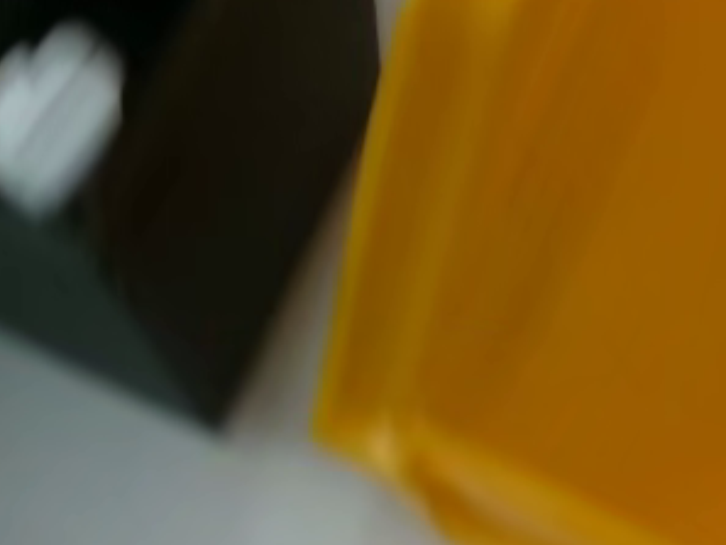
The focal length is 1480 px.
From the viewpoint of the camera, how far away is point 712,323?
27.2 cm

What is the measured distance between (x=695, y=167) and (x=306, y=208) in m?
0.072

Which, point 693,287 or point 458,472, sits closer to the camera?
point 458,472

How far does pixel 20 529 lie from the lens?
0.269 meters

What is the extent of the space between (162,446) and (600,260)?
87 mm

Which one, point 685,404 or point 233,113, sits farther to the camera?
point 685,404

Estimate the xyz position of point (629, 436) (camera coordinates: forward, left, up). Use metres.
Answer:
(0.266, -0.046, -0.029)

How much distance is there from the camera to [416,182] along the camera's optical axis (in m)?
0.179

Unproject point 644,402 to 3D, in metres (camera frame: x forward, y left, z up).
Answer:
(0.268, -0.049, -0.023)

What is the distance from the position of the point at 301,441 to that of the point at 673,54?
10.2 cm

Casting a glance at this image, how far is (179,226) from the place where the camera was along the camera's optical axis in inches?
8.29

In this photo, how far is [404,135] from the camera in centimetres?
17.3

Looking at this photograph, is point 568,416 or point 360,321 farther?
point 568,416

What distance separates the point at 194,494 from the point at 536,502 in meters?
0.082

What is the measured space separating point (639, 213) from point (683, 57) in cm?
3.3

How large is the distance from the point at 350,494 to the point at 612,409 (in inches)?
1.91

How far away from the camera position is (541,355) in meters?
0.272

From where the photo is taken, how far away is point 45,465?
27.2 centimetres

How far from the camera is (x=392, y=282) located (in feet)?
0.636

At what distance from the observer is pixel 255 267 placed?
0.834ft

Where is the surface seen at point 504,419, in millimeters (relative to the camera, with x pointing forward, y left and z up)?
(269, -25, -26)
